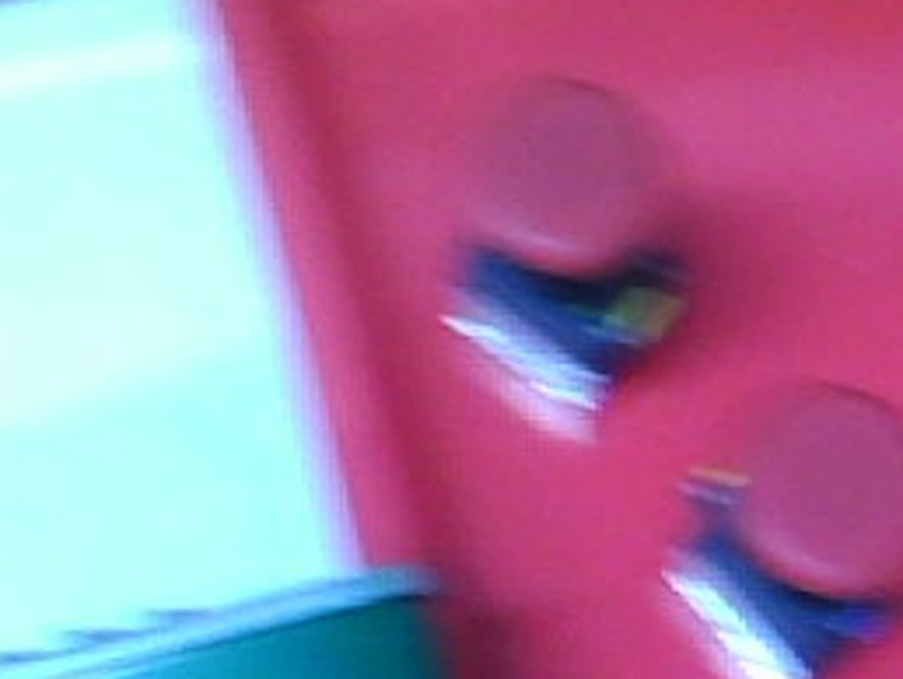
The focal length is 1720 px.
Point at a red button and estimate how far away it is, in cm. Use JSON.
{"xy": [841, 505], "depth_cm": 29.6}
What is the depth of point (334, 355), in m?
0.349
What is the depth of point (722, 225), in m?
0.400
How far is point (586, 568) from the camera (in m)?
0.370
